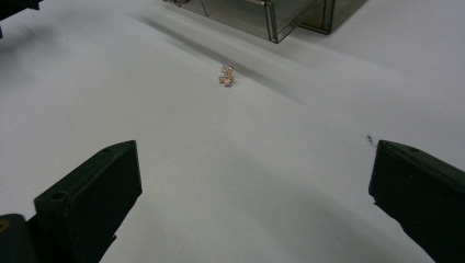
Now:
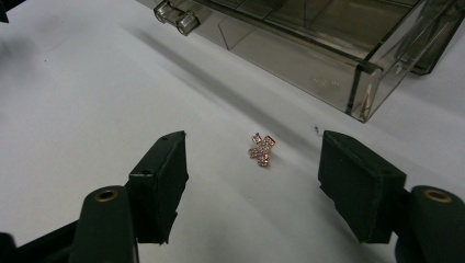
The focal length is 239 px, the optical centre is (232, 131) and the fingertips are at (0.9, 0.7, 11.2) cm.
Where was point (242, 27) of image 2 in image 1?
[217, 2]
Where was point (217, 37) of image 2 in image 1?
[200, 9]
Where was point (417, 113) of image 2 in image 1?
[321, 54]
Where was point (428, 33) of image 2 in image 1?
[322, 5]
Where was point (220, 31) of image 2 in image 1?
[202, 3]
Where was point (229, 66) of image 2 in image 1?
[210, 37]
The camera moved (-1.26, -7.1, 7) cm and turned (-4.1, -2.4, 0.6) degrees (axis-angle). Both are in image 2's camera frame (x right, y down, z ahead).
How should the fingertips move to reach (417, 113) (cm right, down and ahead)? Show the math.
Same point in image 1: (321, 54)
Lens distortion: small
With the camera's turn undone = (321, 54) rotated by (4.1, 2.4, -0.6) degrees = (334, 32)
Shift in x = 334 - 417 = -83 px
Pixels from centre = 334 - 232 = 102 px
Depth = (focal length * move right - pixels from centre * move ahead) / shift = (239 * (-1.26) - 102 * 7) / (-83) = (-301.14 - 714) / (-83) = -1015.14 / (-83) = 12.2 cm
Right of the camera = (x - centre x) * depth / focal length = (417 - 232) * 12.2 / 239 = 9.4 cm
Down from the camera = (y - centre y) * depth / focal length = (113 - 131) * 12.2 / 239 = -0.9 cm
From the fingertips = (right, down, depth) - fingertips = (9.4, -0.9, 12.2) - (0.9, 0.7, 11.2) = (8.5, -1.6, 1.0) cm
Between the fingers? no
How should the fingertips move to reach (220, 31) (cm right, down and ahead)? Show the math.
Same point in image 1: (202, 3)
Lens distortion: small
With the camera's turn undone = (202, 3) rotated by (4.1, 2.4, -0.6) degrees = (210, -19)
Shift in y = -19 - 31 = -50 px
Pixels from centre = -19 - 131 = -150 px
Depth = (focal length * move down - pixels from centre * move ahead) / shift = (239 * (-7.1) - (-150) * 7) / (-50) = (-1696.9 - (-1050)) / (-50) = -646.9 / (-50) = 12.9 cm
Right of the camera = (x - centre x) * depth / focal length = (220 - 232) * 12.9 / 239 = -0.6 cm
Down from the camera = (y - centre y) * depth / focal length = (31 - 131) * 12.9 / 239 = -5.4 cm
From the fingertips = (right, down, depth) - fingertips = (-0.6, -5.4, 12.9) - (0.9, 0.7, 11.2) = (-1.5, -6.1, 1.7) cm
Between the fingers? no
